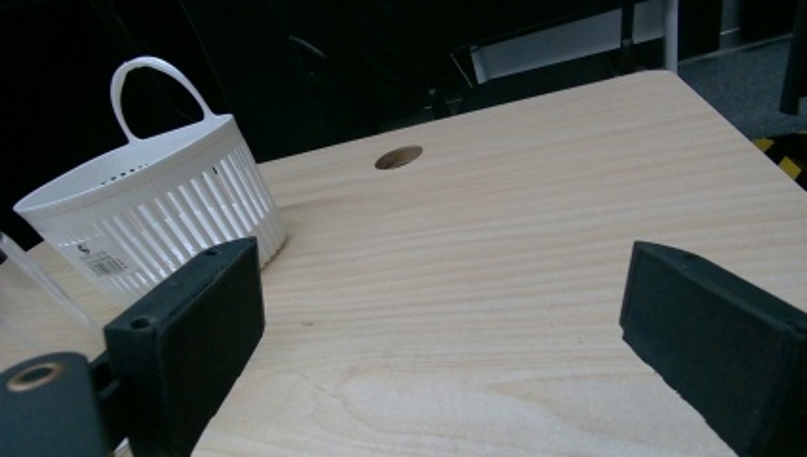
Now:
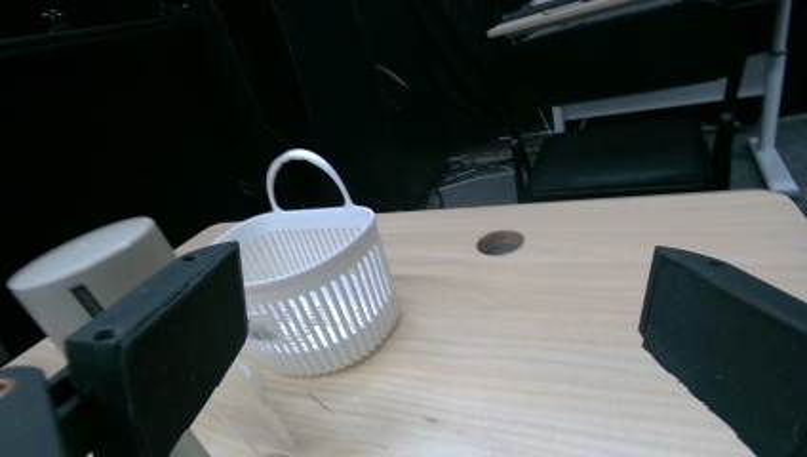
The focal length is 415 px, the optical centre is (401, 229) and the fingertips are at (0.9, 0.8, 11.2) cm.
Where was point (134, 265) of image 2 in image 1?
out of view
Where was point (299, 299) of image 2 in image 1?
[143, 215]
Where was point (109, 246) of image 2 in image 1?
out of view
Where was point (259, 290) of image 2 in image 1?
[84, 203]
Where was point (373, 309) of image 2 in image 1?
[246, 225]
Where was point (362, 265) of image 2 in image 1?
[222, 171]
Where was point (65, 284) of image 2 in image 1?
out of view
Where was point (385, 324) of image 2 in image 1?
[265, 244]
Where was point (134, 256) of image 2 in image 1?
out of view
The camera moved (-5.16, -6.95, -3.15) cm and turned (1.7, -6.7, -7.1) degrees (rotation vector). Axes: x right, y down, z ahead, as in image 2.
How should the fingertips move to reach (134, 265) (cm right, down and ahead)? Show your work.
Same point in image 1: out of view, so can't triangulate
Depth ≈ 16.9 cm
Right of the camera = (x - centre x) · depth / focal length = (134 - 401) · 16.9 / 415 = -10.9 cm
Down from the camera = (y - centre y) · depth / focal length = (265 - 229) · 16.9 / 415 = 1.5 cm
Offset = (right, down, depth) - fingertips = (-10.9, 1.5, 16.9) - (0.9, 0.8, 11.2) = (-11.8, 0.7, 5.7) cm
If I closed now, would that point be between the fingertips? no
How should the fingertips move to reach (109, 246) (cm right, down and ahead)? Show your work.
Same point in image 1: out of view, so can't triangulate
Depth ≈ 17.0 cm
Right of the camera = (x - centre x) · depth / focal length = (109 - 401) · 17.0 / 415 = -12.0 cm
Down from the camera = (y - centre y) · depth / focal length = (246 - 229) · 17.0 / 415 = 0.7 cm
Offset = (right, down, depth) - fingertips = (-12.0, 0.7, 17.0) - (0.9, 0.8, 11.2) = (-12.9, -0.1, 5.8) cm
If I closed now, would that point be between the fingertips? no
